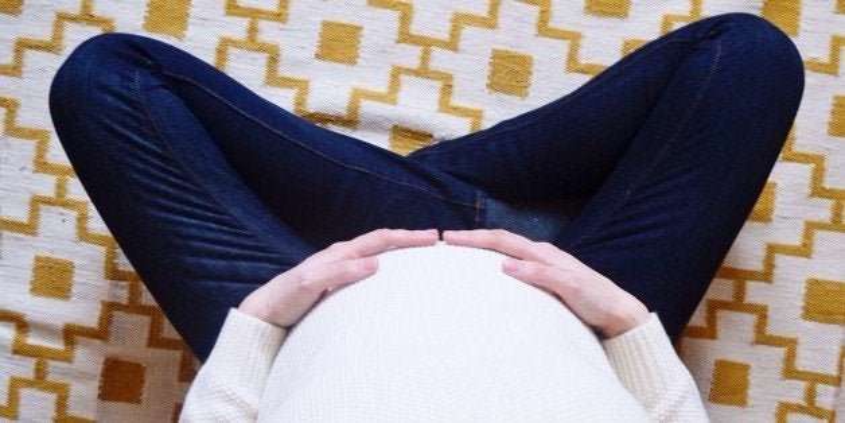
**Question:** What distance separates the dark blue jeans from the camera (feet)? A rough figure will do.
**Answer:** 5ft

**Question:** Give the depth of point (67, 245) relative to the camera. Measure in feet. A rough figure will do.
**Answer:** 5ft

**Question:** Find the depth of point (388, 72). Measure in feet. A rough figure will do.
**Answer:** 5ft

